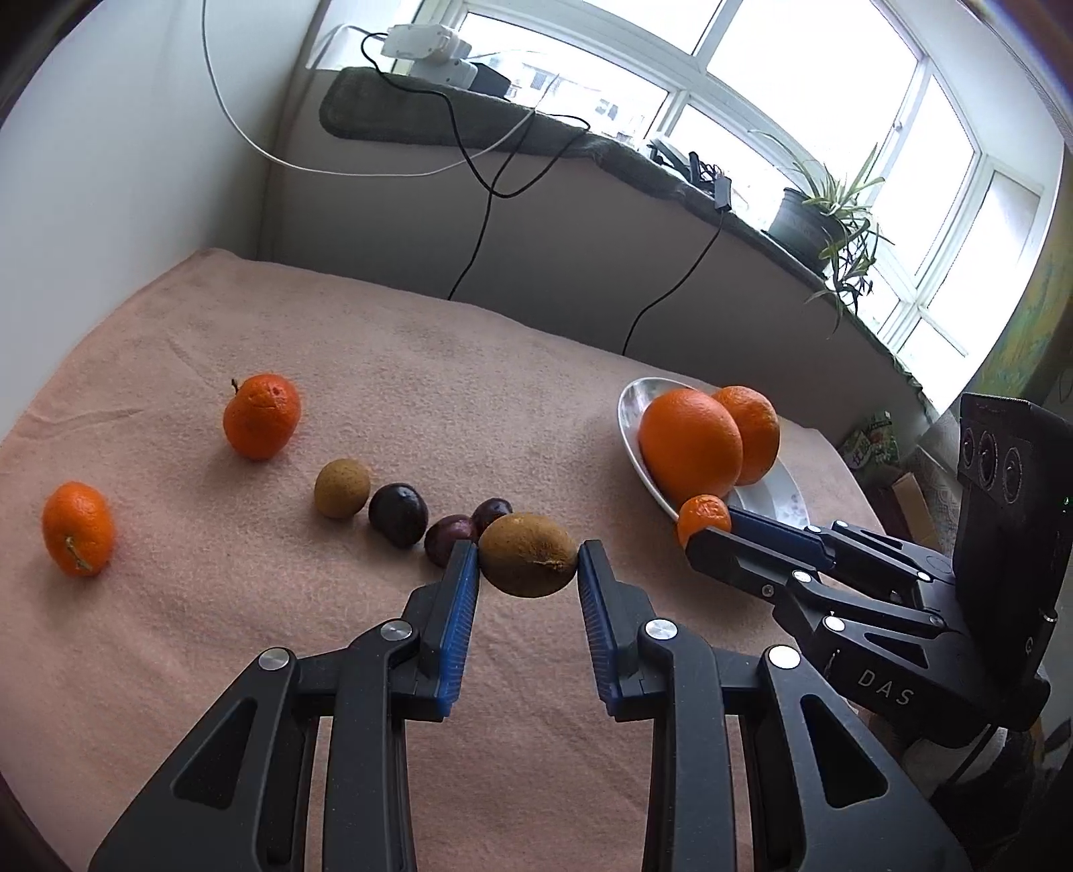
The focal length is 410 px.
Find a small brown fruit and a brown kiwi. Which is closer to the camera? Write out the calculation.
Small brown fruit: pixel (341, 492), depth ≈ 16.1 cm
Brown kiwi: pixel (527, 555), depth ≈ 11.3 cm
Compare the depths: 11.3 < 16.1
Closer to the camera: brown kiwi
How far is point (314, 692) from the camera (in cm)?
6.2
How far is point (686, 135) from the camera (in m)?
0.937
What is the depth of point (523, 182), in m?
0.387
